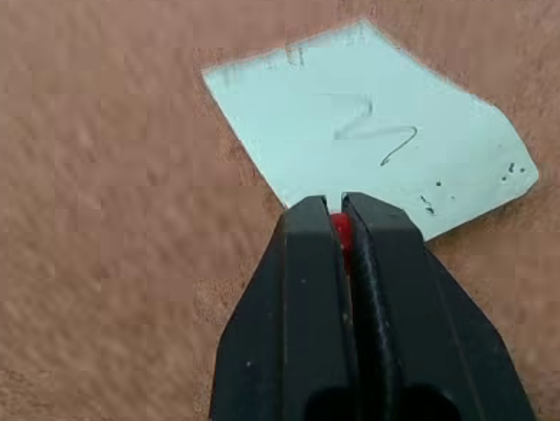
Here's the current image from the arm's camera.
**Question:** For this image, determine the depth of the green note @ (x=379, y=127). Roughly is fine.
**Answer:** 13 cm

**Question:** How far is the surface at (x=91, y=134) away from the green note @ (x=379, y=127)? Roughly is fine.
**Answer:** 7 cm

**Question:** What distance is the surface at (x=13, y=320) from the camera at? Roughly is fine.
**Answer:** 11 cm

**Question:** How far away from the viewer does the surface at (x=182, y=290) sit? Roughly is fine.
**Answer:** 11 cm

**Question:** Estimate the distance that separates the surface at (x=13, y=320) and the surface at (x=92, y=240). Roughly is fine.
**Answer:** 2 cm

